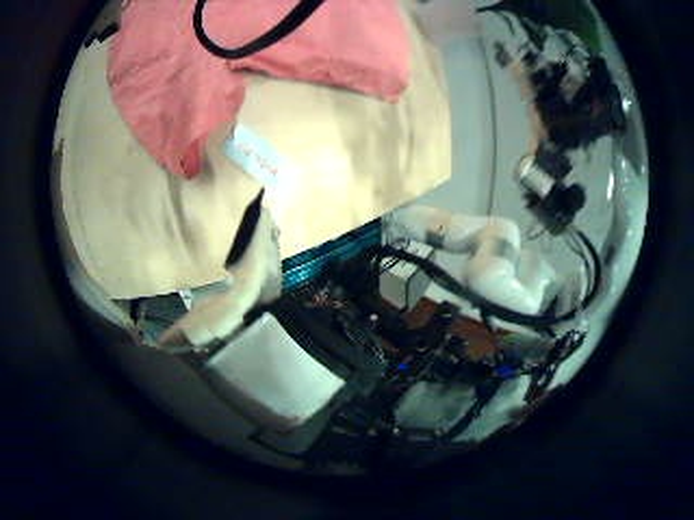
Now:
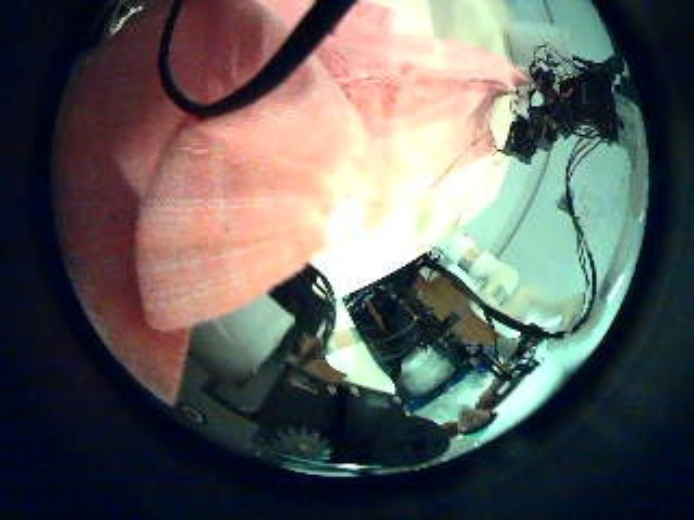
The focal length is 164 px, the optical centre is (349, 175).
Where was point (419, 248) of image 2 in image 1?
[351, 204]
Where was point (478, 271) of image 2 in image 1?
[454, 237]
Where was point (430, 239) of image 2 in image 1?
[365, 193]
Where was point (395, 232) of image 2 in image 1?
[293, 142]
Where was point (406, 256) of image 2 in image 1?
[332, 215]
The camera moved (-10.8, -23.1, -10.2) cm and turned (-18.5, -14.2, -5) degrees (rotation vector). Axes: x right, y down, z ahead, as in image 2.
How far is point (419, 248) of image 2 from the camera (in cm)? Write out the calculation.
Match in image 1: (351, 204)
Lens distortion: too large to triangulate
Depth by eye ≈ 39.1 cm
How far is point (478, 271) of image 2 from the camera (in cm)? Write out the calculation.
Match in image 1: (454, 237)
Lens distortion: too large to triangulate
Depth by eye ≈ 36.6 cm
